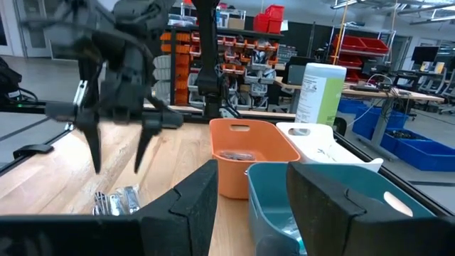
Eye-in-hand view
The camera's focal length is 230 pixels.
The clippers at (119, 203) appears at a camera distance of three hundred forty-seven millimetres.
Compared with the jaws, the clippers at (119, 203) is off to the left.
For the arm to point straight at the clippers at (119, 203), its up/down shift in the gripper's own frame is one hundred seventy-one millimetres down.
